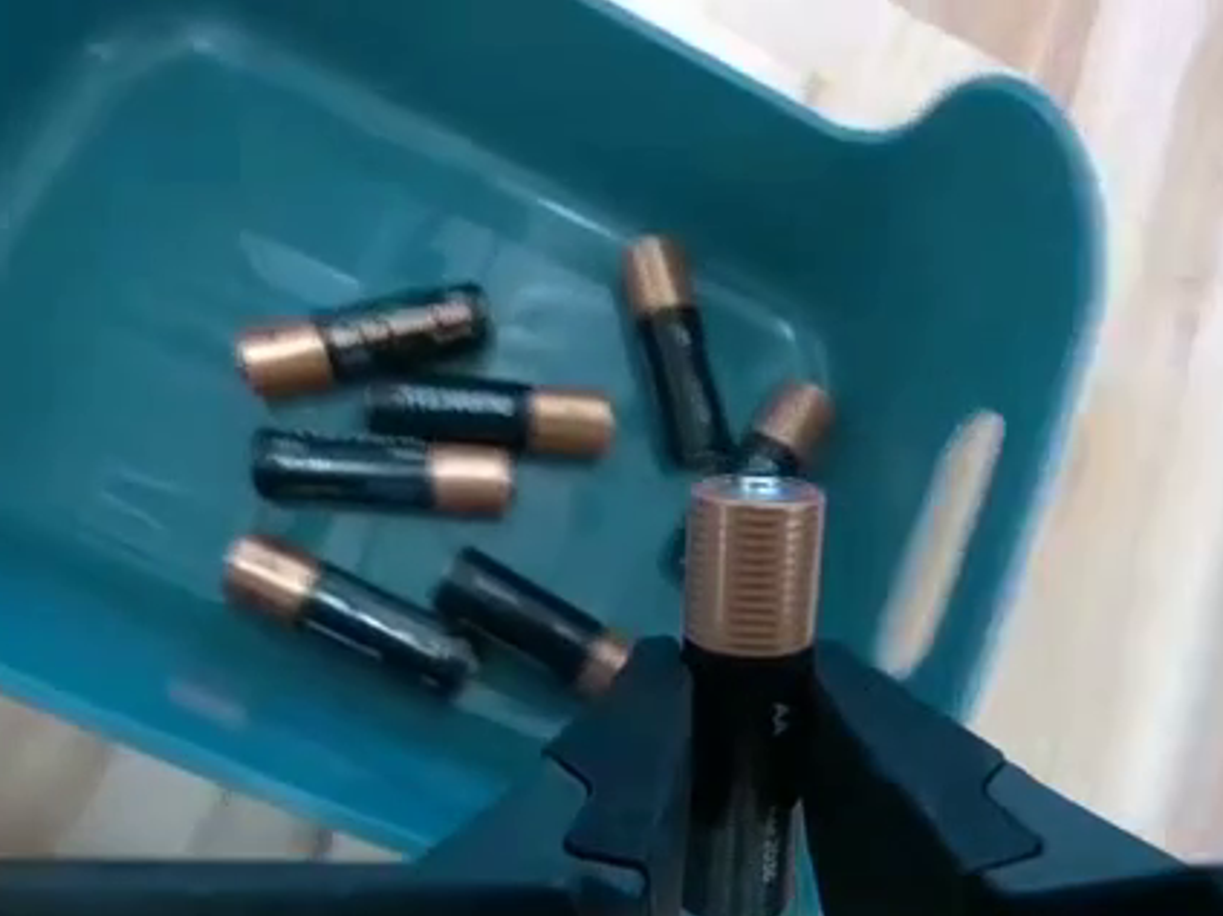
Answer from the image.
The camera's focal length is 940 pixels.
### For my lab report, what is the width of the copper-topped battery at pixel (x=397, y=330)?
1.4 cm

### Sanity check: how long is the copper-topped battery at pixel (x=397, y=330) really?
4.9 cm

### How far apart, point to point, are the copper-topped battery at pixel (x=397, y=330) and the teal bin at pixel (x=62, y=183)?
7.4 cm

